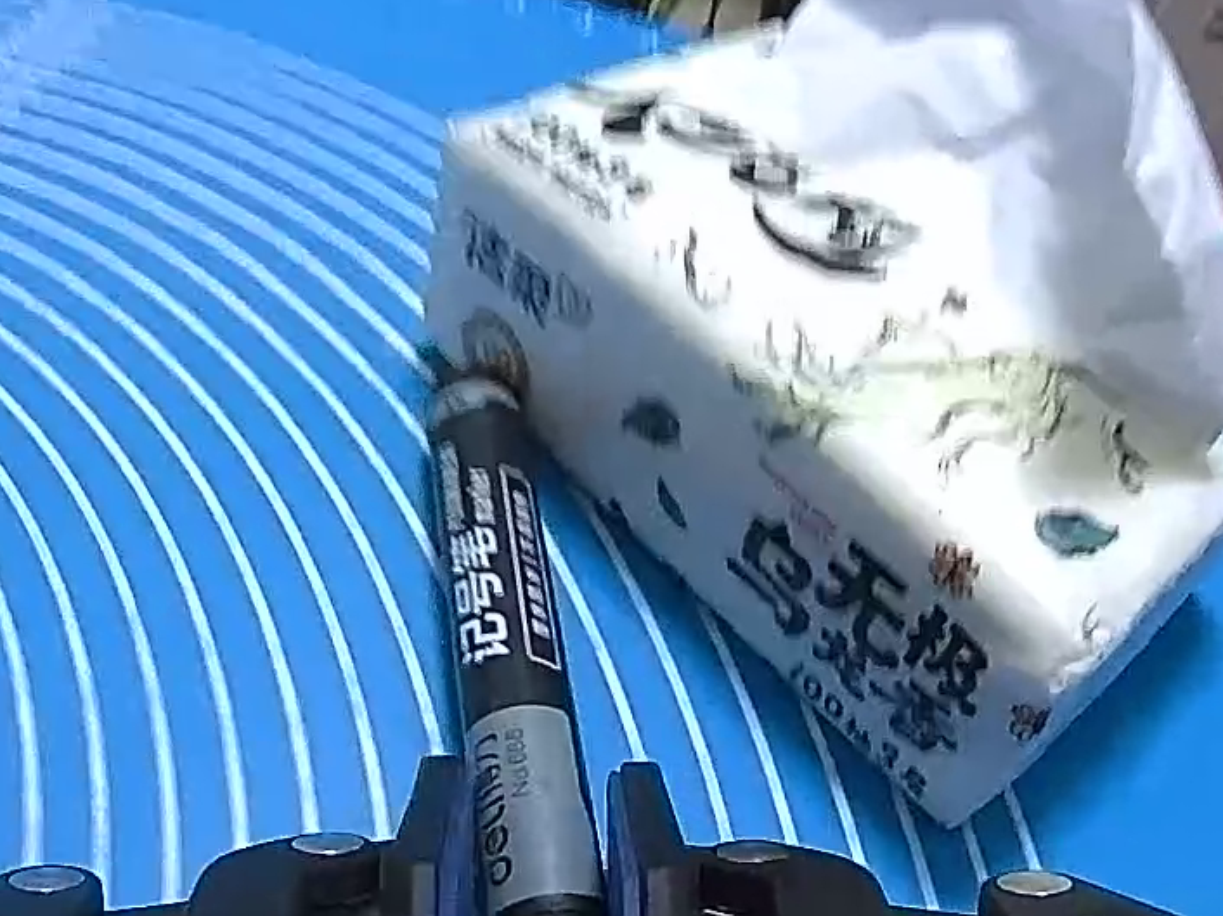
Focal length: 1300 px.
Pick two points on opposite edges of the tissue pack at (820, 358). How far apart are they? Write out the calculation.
True size ≈ 7.8 cm
Endpoints: (649, 548), (976, 187)
Size in the image = √((976 - 649)² + (548 - 187)²) = 487 px
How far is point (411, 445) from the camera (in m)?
0.229
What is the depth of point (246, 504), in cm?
21.3
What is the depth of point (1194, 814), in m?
0.197
